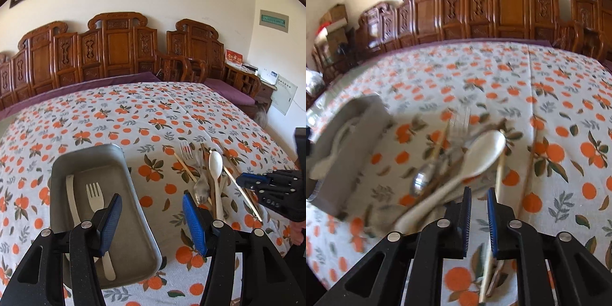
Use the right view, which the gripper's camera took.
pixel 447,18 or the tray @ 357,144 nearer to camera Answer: the tray @ 357,144
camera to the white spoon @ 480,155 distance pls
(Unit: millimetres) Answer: 177 mm
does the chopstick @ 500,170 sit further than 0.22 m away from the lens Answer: no
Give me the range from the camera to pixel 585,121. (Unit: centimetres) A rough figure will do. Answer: 19 cm
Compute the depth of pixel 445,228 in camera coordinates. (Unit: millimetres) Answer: 74 mm
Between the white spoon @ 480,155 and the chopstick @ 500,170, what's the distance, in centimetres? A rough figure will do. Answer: 3 cm
